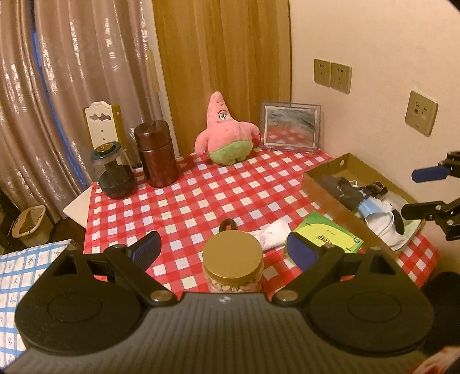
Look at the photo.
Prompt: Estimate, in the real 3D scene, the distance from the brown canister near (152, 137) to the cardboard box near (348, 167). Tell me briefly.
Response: About 24.6 inches, straight-line.

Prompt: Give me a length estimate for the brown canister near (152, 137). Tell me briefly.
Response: Somewhere around 8.1 inches.

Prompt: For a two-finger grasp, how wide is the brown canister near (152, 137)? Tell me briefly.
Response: 4.1 inches

